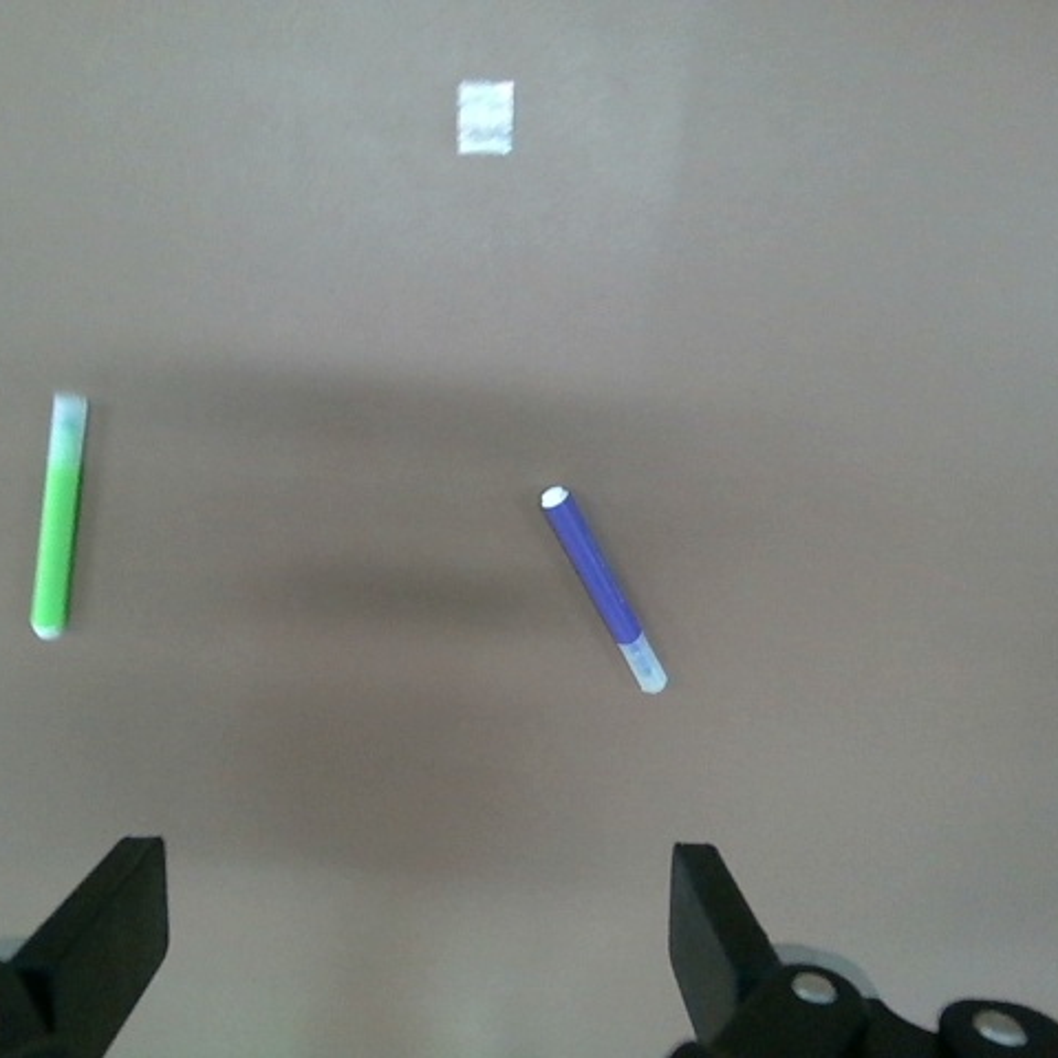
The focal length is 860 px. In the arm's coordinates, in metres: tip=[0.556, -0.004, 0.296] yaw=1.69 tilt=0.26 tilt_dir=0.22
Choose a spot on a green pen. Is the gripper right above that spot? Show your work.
Green pen: at (69, 408)
Going straight down, the gripper lands at: (438, 460)
Error right in the image ≈ -0.186 m
Error up in the image ≈ 0.033 m
Image right, in the arm's axes = (cos(yaw), sin(yaw)) = (cos(1.69), sin(1.69)) = (-0.119, 0.993)
Image up, in the arm's axes = (-sin(yaw), cos(yaw)) = (-0.993, -0.119)
Move = error right × image right + error up × image up = -0.186 × (-0.119, 0.993) + 0.033 × (-0.993, -0.119) = (-0.011, -0.189) m
Target = tip + move = (0.556, -0.004) + (-0.011, -0.189) = (0.545, -0.193) m
Distance to move = √((-0.011)² + (-0.189)²) = 0.189 m
Lined up (within 0.02 m)? 0.189 ≥ 0.02, so no
